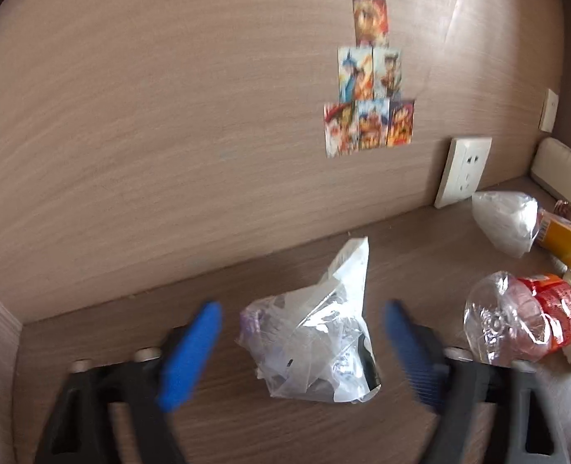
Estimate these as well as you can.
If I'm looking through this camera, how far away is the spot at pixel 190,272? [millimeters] 203 mm.
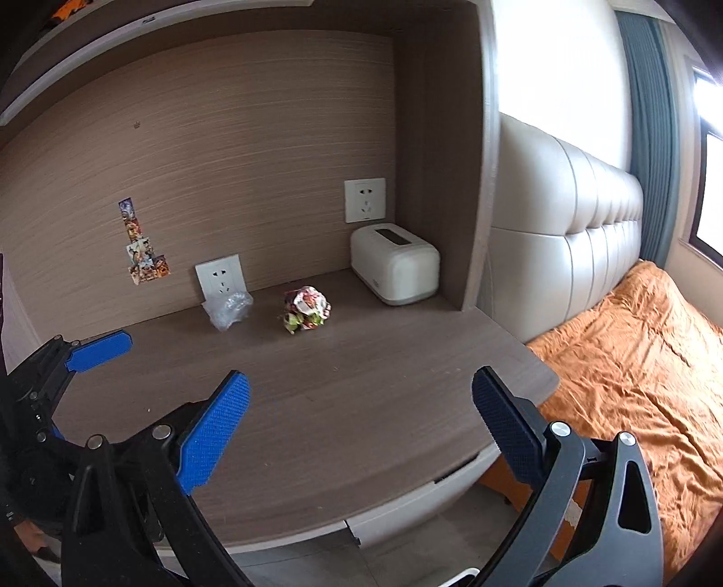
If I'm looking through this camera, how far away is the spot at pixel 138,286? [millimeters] 403 mm.
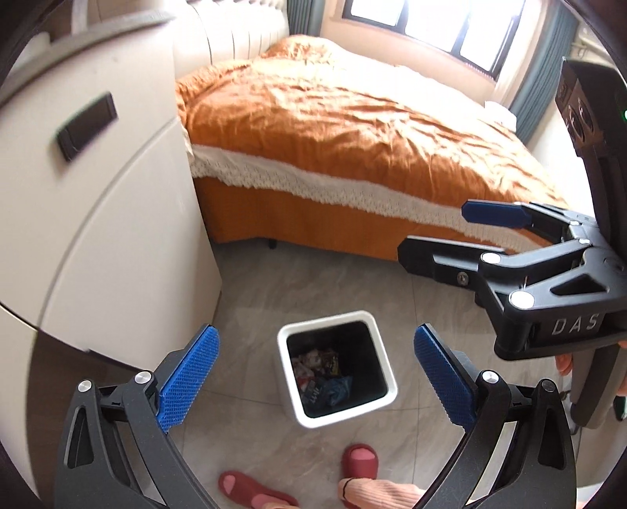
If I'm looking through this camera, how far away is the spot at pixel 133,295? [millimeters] 250 mm.
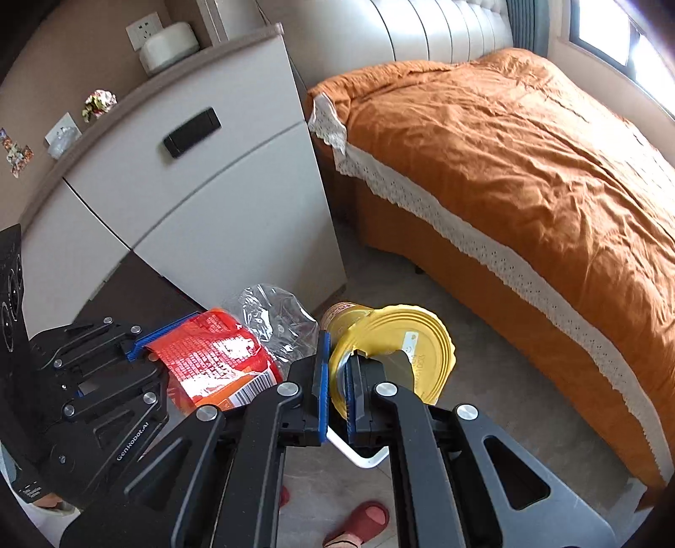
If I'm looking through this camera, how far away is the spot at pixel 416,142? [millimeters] 452 mm.
